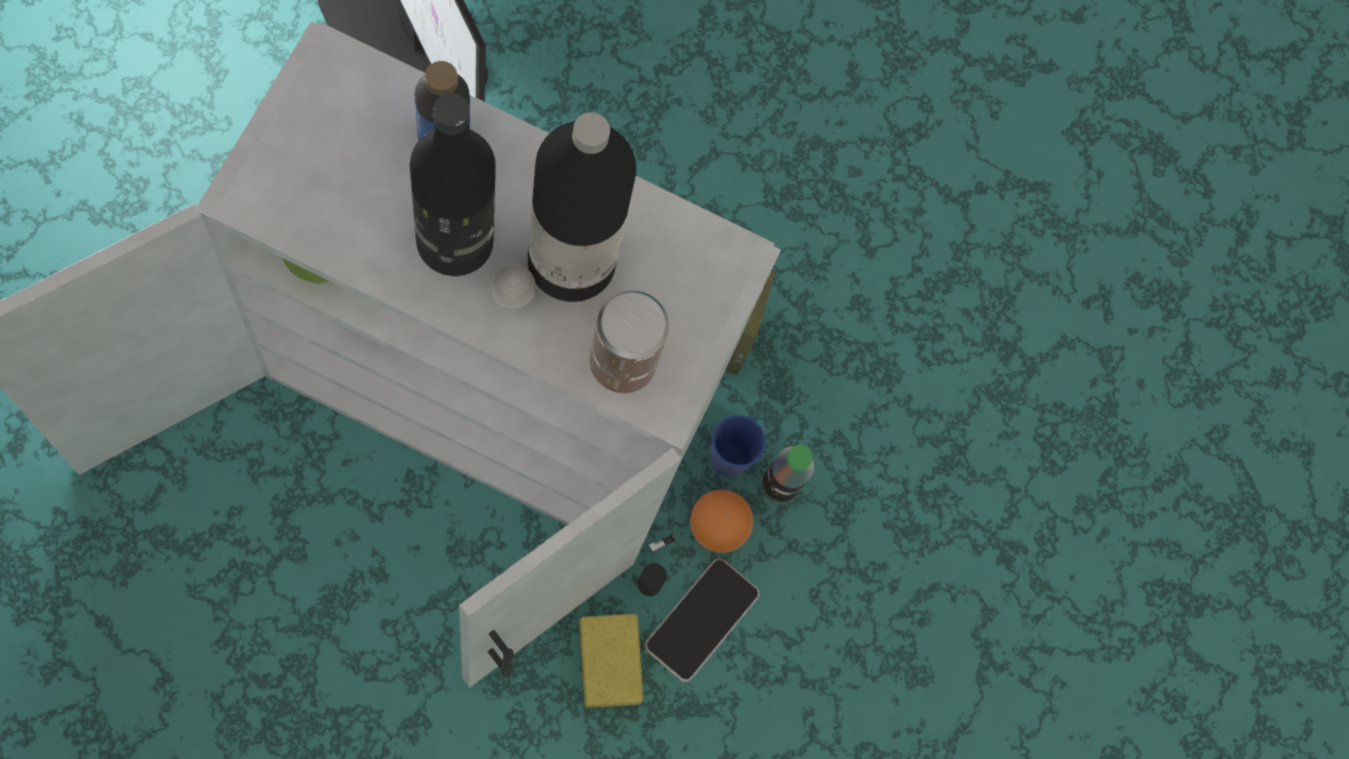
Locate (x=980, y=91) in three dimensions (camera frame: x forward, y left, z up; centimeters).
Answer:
(250.4, -42.6, 40.2)

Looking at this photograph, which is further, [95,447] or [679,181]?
[679,181]

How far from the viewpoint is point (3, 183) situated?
7.598 feet

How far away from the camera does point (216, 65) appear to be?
2393 millimetres

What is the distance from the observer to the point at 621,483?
199.6 cm

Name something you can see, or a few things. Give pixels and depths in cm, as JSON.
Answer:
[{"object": "bottle", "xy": [579, 207], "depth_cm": 153.8}, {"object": "bolt", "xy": [660, 544], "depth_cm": 226.1}]

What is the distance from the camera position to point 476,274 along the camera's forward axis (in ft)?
5.782

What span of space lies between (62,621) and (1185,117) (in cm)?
163.7

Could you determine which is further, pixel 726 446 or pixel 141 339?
pixel 726 446

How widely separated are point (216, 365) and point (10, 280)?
343 mm

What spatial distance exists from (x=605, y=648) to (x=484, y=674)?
0.150 metres

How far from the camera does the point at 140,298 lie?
6.054 feet

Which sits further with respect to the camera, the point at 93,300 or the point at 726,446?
the point at 726,446

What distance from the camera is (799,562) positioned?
2286 millimetres

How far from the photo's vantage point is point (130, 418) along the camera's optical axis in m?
2.142

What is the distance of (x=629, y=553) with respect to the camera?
6.978ft

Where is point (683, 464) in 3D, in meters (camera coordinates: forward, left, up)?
(2.307, -0.012, -0.109)

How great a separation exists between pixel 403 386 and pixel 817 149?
74.0cm
